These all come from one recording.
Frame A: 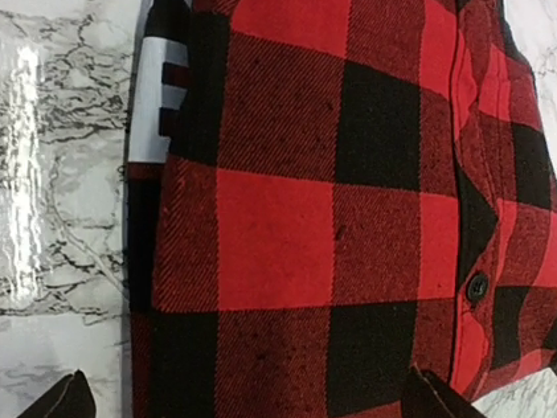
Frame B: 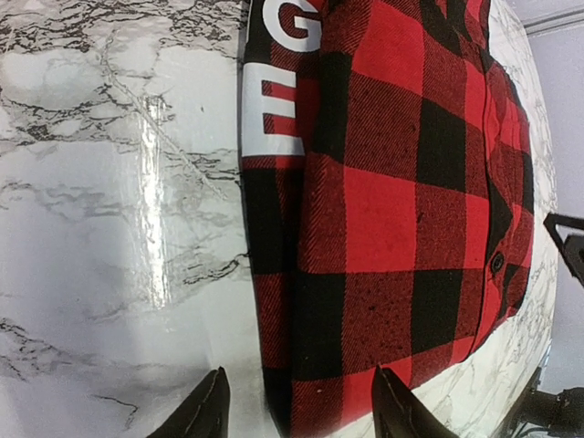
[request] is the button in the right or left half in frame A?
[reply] right
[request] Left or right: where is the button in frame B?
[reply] right
